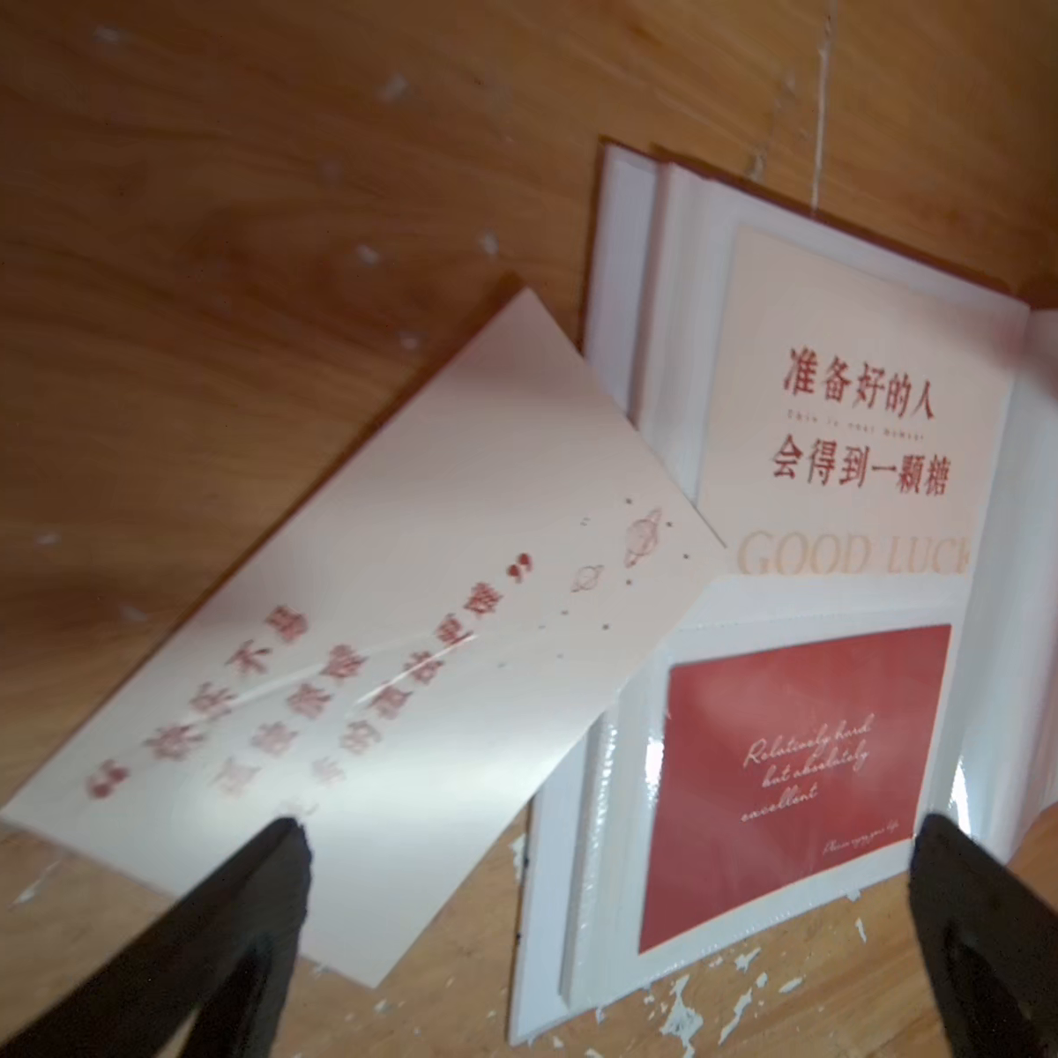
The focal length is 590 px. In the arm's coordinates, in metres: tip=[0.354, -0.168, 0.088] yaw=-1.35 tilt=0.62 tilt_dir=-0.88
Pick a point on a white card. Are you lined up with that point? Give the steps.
White card: at (400, 663)
Spot straight below the gripper: (465, 677)
Error right in the image: about -0.016 m
Error up in the image: about 0.008 m
Image right, in the arm's axes = (cos(yaw), sin(yaw)) = (cos(-1.35), sin(-1.35)) = (0.219, -0.976)
Image up, in the arm's axes = (-sin(yaw), cos(yaw)) = (0.976, 0.219)
Move = error right * image right + error up * image up = -0.016 * (0.219, -0.976) + 0.008 * (0.976, 0.219) = (0.004, 0.017) m
Goal = tip + move = (0.354, -0.168) + (0.004, 0.017) = (0.358, -0.151) m
Distance to move = sqrt(0.004^2 + 0.017^2) = 0.017 m
Lined up (within 0.02 m)? 0.017 < 0.02, so yes
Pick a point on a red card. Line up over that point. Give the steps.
Red card: at (800, 729)
Spot straight below the gripper: (465, 677)
Error right in the image: about 0.120 m
Error up in the image: about -0.047 m
Image right, in the arm's axes = (cos(yaw), sin(yaw)) = (cos(-1.35), sin(-1.35)) = (0.219, -0.976)
Image up, in the arm's axes = (-sin(yaw), cos(yaw)) = (0.976, 0.219)
Move = error right * image right + error up * image up = 0.120 * (0.219, -0.976) + (-0.047) * (0.976, 0.219) = (-0.020, -0.127) m
Goal = tip + move = (0.354, -0.168) + (-0.020, -0.127) = (0.334, -0.295) m
Distance to move = sqrt((-0.020)^2 + (-0.127)^2) = 0.129 m
Lined up to begin with (within 0.02 m)? 0.129 >= 0.02, so no
